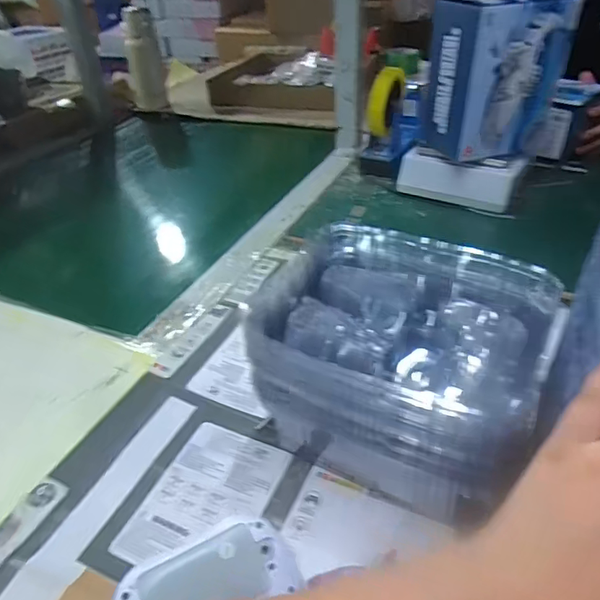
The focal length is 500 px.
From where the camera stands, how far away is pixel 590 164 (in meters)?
0.935

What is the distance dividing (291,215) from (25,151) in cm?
73.4

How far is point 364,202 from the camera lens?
31.86 inches

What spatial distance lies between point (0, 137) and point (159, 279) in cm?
66.6

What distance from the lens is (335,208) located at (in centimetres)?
80.0

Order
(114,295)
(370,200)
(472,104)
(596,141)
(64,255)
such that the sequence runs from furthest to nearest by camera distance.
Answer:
(114,295), (64,255), (596,141), (370,200), (472,104)

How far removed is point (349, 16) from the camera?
856mm

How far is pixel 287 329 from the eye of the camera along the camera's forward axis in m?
0.396

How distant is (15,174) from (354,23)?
32.22 inches

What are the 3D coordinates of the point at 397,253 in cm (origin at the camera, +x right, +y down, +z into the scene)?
(8.6, -4.1, 44.1)

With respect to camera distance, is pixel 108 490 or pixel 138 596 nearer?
pixel 138 596

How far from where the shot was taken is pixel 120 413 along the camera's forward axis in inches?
18.15

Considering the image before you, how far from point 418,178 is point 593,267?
51.2 cm

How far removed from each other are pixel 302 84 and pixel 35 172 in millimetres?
707

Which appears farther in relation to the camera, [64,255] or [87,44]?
[64,255]

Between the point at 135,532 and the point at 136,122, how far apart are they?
1.030m

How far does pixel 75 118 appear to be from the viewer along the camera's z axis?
1229 mm

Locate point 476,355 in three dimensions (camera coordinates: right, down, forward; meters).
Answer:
(0.125, 0.039, 0.356)

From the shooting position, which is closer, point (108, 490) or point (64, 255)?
point (108, 490)

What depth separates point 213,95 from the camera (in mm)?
1276

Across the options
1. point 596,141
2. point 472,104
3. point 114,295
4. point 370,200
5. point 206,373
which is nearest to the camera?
point 206,373

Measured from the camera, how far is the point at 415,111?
0.999m

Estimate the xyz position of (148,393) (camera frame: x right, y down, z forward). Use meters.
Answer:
(-0.144, 0.089, 0.477)
